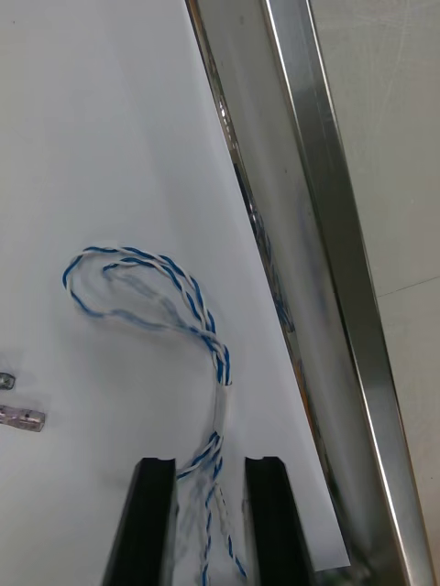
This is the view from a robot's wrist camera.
> Is the surface at (183,519) less than 300 mm away from where the picture was taken? (Y/N)
Y.
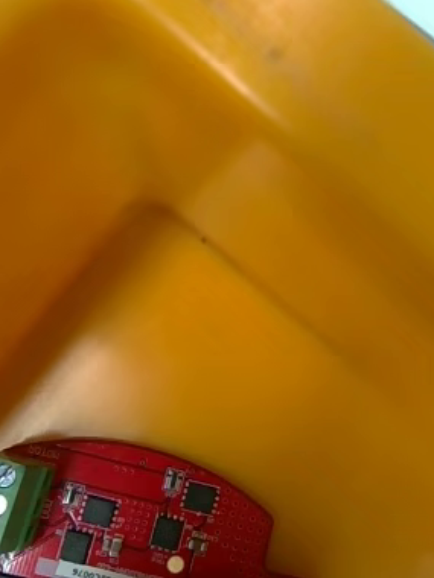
> Is the surface at (55,60) less than 40 mm away from where the picture was taken? (Y/N)
N.
